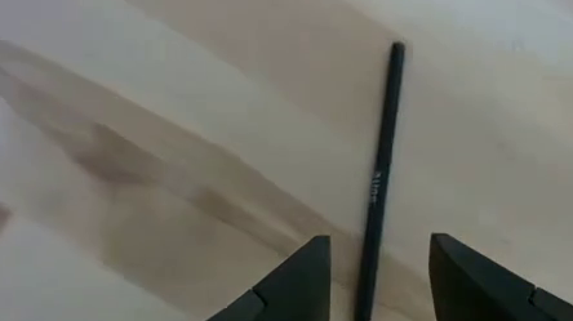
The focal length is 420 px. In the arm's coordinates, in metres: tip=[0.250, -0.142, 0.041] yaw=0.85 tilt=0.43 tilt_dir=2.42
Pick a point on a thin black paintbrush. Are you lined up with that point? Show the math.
Thin black paintbrush: at (377, 177)
Where the gripper would land: (377, 247)
Gap right in the picture ≈ 0.000 m
Gap up in the picture ≈ 0.025 m
Picture right, in the arm's axes = (cos(yaw), sin(yaw)) = (cos(0.85), sin(0.85)) = (0.660, 0.751)
Picture up, in the arm's axes = (-sin(yaw), cos(yaw)) = (-0.751, 0.660)
Move = gap right × picture right + gap up × picture up = 0.000 × (0.660, 0.751) + 0.025 × (-0.751, 0.660) = (-0.019, 0.017) m
Goal = tip + move = (0.250, -0.142) + (-0.019, 0.017) = (0.231, -0.125) m
Length of the move = √((-0.019)² + 0.017²) = 0.025 m
Lined up (within 0.02 m)? 0.025 ≥ 0.02, so no
